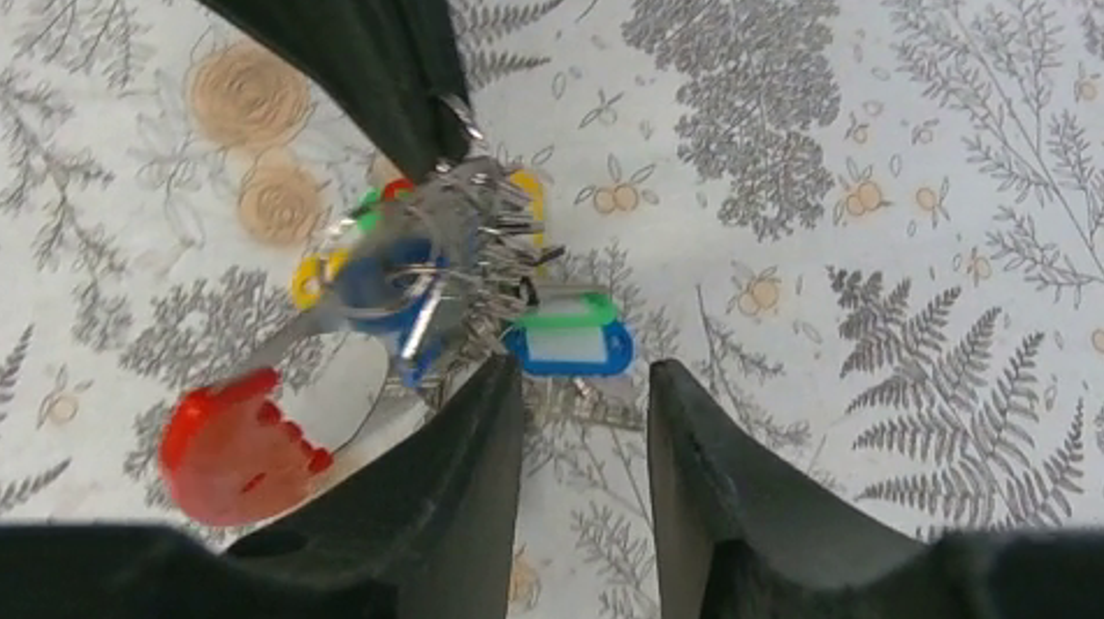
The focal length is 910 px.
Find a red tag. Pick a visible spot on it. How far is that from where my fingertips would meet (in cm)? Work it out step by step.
Where the fingertips would meet: at (583, 381), depth ≈ 14.9 cm
Red tag: at (237, 460), depth ≈ 17.2 cm
Ahead = object depth - fingertip depth = 17.2 - 14.9 = 2.3 cm
Right of the fingertips ≈ -6.6 cm
Down from the fingertips ≈ 1.8 cm
Total distance = √(ahead² + right² + down²) = √(2.3² + (-6.6)² + 1.8²) = 7.2 cm
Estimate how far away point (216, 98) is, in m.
0.305
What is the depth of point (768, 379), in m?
0.319
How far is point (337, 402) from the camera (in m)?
0.289
